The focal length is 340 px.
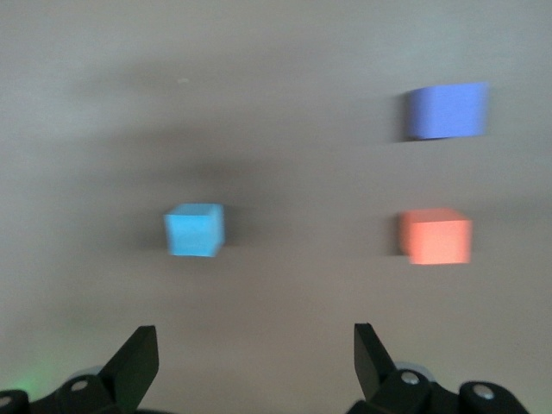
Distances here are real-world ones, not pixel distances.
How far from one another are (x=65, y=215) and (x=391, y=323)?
56.3 cm

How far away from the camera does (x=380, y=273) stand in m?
0.519

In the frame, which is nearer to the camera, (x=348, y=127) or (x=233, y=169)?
(x=348, y=127)

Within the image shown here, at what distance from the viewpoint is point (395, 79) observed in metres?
0.437

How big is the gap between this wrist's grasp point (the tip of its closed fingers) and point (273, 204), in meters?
0.347

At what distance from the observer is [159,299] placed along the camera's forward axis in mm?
574

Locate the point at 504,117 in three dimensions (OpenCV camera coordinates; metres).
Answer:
(0.298, -0.120, 0.436)

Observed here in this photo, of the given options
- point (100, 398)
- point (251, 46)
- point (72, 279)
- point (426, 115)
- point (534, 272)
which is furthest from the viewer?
point (72, 279)

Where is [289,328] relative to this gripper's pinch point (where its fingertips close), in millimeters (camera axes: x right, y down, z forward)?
(30, 143, 399)

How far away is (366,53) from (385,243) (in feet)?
0.884

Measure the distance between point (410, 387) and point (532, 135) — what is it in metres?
0.476

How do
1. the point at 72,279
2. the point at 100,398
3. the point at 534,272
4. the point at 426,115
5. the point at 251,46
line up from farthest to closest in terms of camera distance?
the point at 72,279 → the point at 534,272 → the point at 251,46 → the point at 426,115 → the point at 100,398

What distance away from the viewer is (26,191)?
1.775 feet

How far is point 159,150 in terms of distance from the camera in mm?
499

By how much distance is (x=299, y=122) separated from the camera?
46.6 centimetres

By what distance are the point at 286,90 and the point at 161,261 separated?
0.337 meters

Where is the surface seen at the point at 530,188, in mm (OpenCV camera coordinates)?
(349, -28, 458)

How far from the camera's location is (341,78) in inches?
17.46

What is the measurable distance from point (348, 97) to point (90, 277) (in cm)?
51.8

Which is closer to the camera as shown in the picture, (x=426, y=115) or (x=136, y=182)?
(x=426, y=115)

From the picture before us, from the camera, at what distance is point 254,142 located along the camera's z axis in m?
0.481

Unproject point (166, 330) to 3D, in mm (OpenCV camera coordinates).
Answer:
(-199, 218, 590)

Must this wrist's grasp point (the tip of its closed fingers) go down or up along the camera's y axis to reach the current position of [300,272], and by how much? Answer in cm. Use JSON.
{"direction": "down", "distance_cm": 4.3}

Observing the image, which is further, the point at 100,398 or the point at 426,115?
the point at 426,115

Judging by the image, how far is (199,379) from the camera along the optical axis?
61.5cm

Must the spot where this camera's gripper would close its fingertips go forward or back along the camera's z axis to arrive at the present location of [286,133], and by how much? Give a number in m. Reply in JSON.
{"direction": "forward", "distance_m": 0.309}

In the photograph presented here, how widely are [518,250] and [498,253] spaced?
0.028 metres
